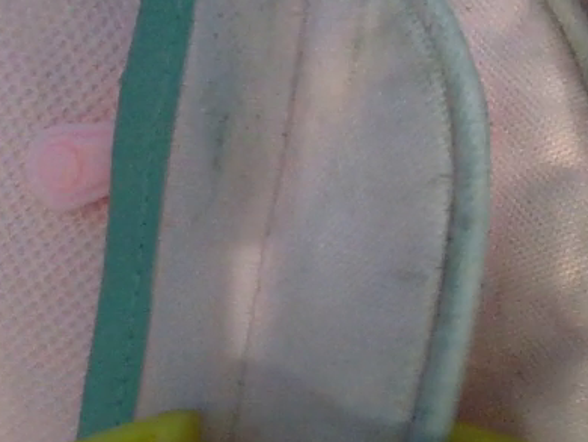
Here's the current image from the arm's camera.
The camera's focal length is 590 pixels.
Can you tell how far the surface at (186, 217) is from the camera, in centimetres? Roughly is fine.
8
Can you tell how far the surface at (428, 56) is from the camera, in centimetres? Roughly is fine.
7
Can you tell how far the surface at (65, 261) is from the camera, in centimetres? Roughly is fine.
9
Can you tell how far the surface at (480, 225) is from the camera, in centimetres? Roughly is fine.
7
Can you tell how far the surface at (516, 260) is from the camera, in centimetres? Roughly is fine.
9
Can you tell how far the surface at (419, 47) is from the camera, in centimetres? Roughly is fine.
7
